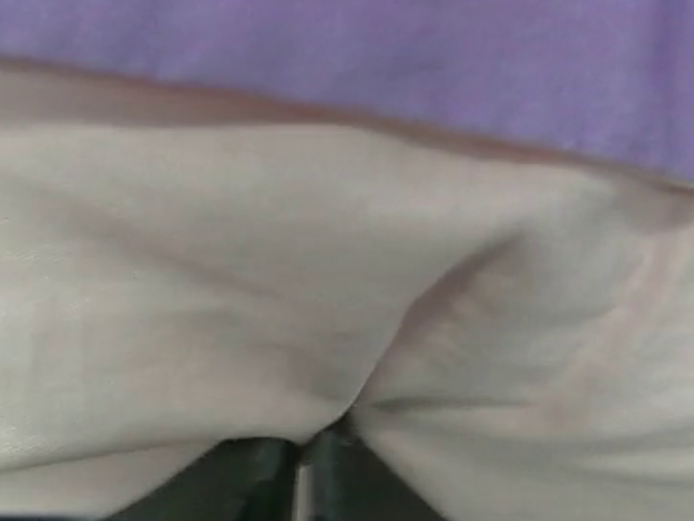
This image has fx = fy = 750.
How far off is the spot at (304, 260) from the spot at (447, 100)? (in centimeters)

~3.3 centimeters

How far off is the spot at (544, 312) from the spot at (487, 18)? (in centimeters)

~4.8 centimeters

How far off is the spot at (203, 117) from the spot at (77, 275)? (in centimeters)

~3.2 centimeters

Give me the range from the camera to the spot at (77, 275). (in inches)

~4.6 inches

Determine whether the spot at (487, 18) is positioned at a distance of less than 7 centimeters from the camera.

No

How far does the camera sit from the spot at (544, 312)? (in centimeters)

~12.4 centimeters

